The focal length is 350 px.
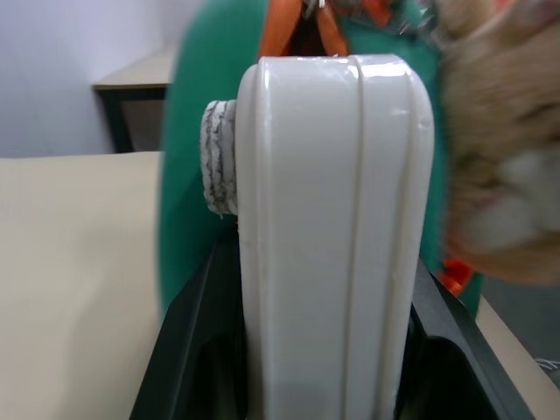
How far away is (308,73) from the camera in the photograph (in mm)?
61

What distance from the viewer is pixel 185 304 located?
6.5cm

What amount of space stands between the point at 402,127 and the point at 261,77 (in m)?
0.026

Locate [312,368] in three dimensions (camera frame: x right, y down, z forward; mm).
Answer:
(6, 28, 61)

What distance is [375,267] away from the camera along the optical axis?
5.9 centimetres

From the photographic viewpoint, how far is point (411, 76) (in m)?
0.061

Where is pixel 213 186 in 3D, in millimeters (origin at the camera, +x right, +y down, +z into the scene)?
(-13, -5, 70)

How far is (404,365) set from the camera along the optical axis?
2.47 inches

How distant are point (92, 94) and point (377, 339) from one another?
38.77 inches

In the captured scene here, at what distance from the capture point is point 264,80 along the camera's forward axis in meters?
0.060

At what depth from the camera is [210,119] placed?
0.070m

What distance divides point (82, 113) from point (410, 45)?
92.3 centimetres

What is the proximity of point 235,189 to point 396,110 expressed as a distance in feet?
0.107

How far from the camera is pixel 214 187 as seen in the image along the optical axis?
70 mm

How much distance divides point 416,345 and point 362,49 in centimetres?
8.2

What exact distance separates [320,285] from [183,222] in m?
0.042

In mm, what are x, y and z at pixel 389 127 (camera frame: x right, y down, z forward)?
(19, -14, 58)

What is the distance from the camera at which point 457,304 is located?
6.6cm
